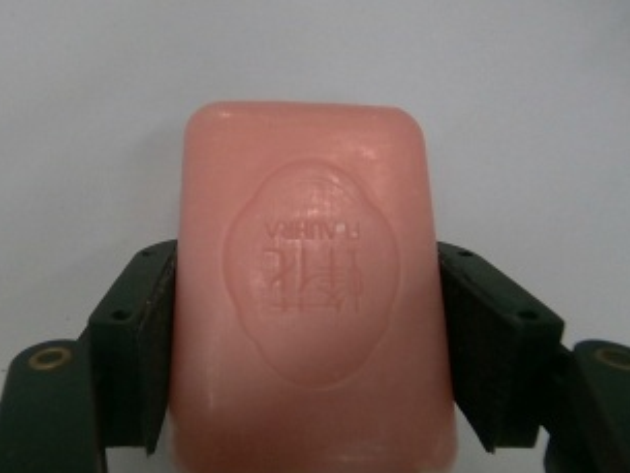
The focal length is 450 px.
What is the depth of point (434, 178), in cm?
12.7
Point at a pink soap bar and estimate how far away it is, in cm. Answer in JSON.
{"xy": [310, 397], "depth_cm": 7.2}
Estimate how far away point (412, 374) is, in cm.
7.4
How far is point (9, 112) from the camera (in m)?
0.127
